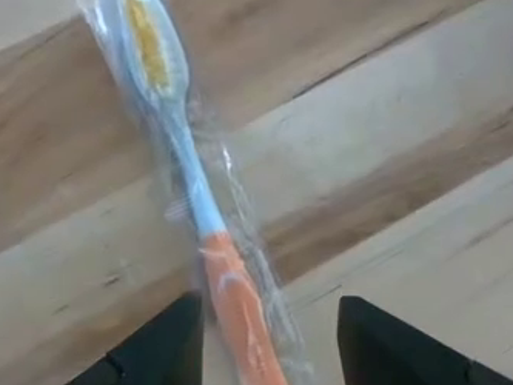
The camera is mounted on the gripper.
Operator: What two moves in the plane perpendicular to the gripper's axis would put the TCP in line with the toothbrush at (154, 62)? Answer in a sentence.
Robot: Move 2.7 centimetres to the left and 5.3 centimetres up.
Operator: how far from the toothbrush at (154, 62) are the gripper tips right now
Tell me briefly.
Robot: My estimate: 7.0 centimetres.
